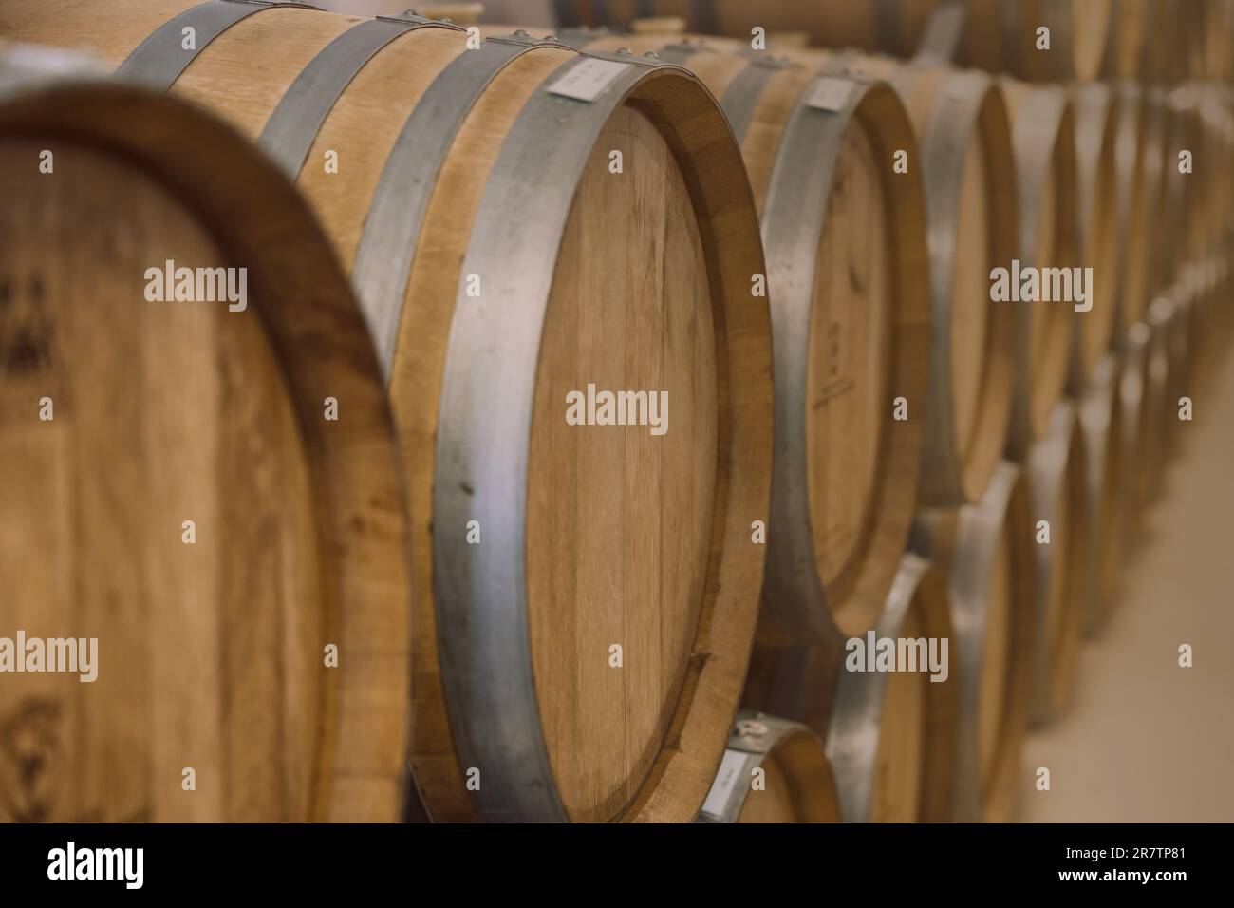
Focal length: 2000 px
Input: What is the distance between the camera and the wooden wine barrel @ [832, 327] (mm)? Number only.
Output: 2160
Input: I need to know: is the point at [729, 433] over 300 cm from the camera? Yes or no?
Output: No
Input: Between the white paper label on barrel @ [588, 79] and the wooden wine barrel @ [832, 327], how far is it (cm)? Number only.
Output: 69.2
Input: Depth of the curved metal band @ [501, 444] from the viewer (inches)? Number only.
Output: 55.1
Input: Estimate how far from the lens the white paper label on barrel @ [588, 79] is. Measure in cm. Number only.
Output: 153.4
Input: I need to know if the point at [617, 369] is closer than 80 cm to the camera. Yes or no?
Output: No
